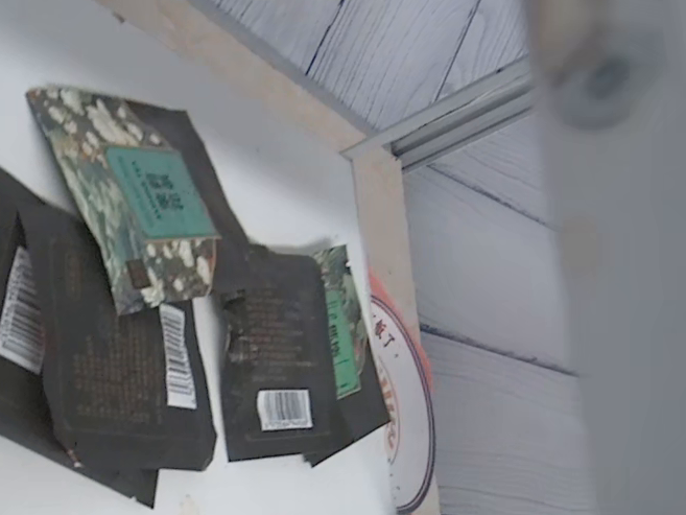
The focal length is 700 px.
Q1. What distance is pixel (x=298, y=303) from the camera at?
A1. About 32.5 centimeters from the camera.

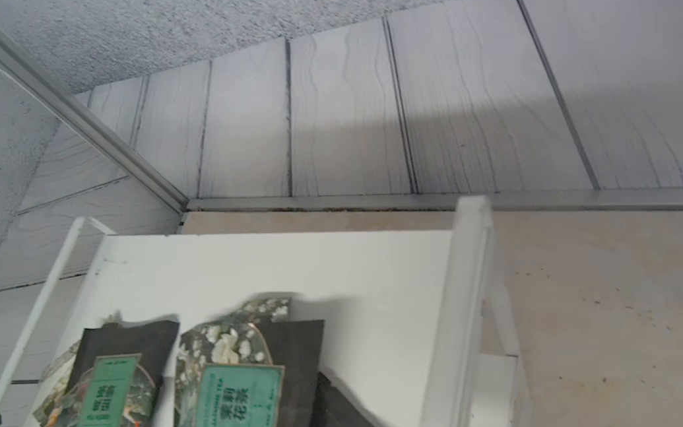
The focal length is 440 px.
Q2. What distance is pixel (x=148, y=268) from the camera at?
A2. About 30.4 centimeters from the camera.

